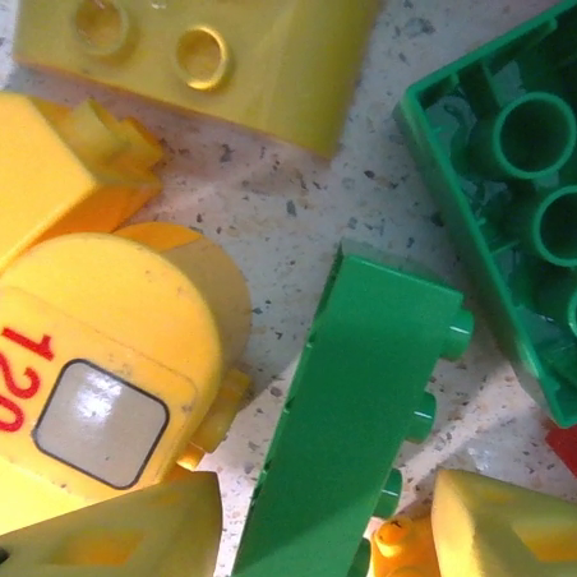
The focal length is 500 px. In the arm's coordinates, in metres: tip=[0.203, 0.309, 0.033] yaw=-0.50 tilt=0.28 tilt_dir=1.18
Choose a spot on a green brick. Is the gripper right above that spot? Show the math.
Green brick: at (342, 409)
Going straight down, the gripper lands at: (325, 497)
Gap right in the image ≈ 0.003 m
Gap up in the image ≈ 0.021 m
Image right, in the arm's axes = (cos(yaw), sin(yaw)) = (cos(-0.50), sin(-0.50)) = (0.878, -0.479)
Image up, in the arm's axes = (-sin(yaw), cos(yaw)) = (0.479, 0.878)
Move = gap right * image right + gap up * image up = 0.003 * (0.878, -0.479) + 0.021 * (0.479, 0.878) = (0.013, 0.017) m
Goal = tip + move = (0.203, 0.309) + (0.013, 0.017) = (0.216, 0.326) m
Length of the move = sqrt(0.013^2 + 0.017^2) = 0.021 m
Lined up (within 0.02 m)? 0.021 >= 0.02, so no
